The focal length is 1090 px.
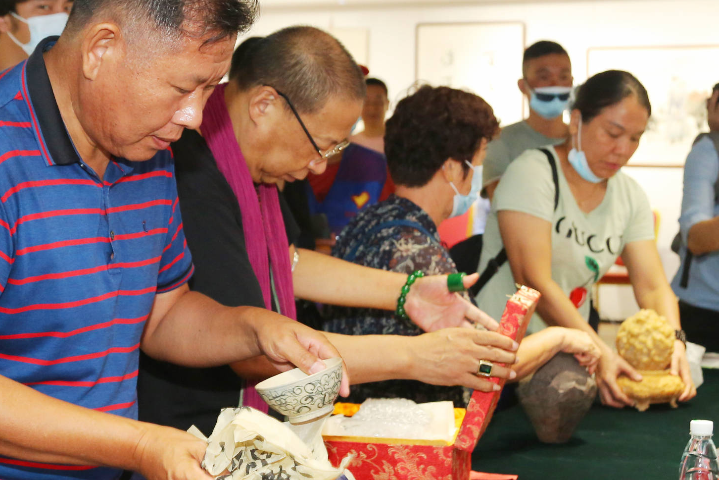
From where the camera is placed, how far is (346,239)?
2.77m

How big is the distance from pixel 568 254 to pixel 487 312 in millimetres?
307

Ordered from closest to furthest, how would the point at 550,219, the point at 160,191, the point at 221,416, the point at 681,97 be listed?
the point at 221,416, the point at 160,191, the point at 550,219, the point at 681,97

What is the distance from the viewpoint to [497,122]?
3028mm

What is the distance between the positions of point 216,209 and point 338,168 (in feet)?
11.7

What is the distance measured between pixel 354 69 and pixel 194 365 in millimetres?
727

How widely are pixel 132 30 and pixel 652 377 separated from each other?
6.85ft

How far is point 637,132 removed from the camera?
336 centimetres

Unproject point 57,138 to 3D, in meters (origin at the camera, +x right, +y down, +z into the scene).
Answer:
(-0.41, -0.14, 1.46)

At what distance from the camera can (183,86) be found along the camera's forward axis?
1440mm

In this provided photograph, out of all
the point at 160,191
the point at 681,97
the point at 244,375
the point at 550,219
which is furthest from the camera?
the point at 681,97

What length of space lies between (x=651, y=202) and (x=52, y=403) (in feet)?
29.9

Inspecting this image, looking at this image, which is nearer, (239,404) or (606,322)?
(239,404)

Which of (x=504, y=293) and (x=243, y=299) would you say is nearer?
(x=243, y=299)

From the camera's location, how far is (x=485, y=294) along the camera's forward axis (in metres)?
3.48

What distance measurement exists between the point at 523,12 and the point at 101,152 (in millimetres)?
8578

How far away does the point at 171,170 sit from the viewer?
172 cm

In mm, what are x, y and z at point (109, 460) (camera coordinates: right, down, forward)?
(-317, 280, 1357)

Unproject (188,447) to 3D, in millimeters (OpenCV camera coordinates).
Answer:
(-209, 254, 1319)

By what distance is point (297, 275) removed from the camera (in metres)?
2.62

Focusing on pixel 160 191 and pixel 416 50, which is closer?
pixel 160 191

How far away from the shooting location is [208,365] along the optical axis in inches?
72.1

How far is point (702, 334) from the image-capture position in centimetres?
416
